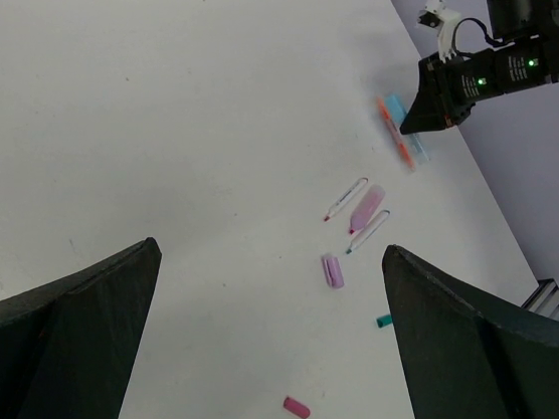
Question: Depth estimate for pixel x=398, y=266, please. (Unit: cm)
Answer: 13.0 cm

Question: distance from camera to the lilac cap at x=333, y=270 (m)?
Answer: 0.516 m

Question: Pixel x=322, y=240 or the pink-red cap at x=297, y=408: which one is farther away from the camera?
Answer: pixel x=322, y=240

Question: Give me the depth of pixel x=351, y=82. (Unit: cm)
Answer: 67.2 cm

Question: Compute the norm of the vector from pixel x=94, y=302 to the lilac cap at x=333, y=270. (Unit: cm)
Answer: 43.5 cm

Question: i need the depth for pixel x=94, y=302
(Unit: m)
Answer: 0.101 m

